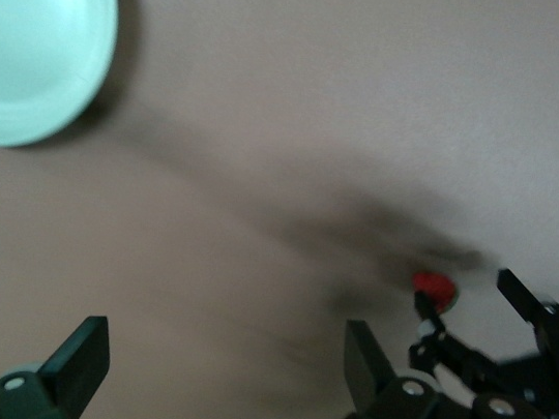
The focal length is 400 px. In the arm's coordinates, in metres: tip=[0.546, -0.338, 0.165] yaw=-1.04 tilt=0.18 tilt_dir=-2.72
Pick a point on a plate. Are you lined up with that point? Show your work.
Plate: pixel (18, 41)
Where the gripper would land: (243, 212)
Error right in the image ≈ -0.161 m
Error up in the image ≈ 0.135 m
Image right, in the arm's axes = (cos(yaw), sin(yaw)) = (cos(-1.04), sin(-1.04)) = (0.506, -0.862)
Image up, in the arm's axes = (-sin(yaw), cos(yaw)) = (0.862, 0.506)
Move = error right * image right + error up * image up = -0.161 * (0.506, -0.862) + 0.135 * (0.862, 0.506) = (0.035, 0.207) m
New position = tip + move = (0.546, -0.338) + (0.035, 0.207) = (0.581, -0.131) m
Distance to move = sqrt(0.035^2 + 0.207^2) = 0.210 m
Lined up (within 0.02 m)? 0.210 >= 0.02, so no
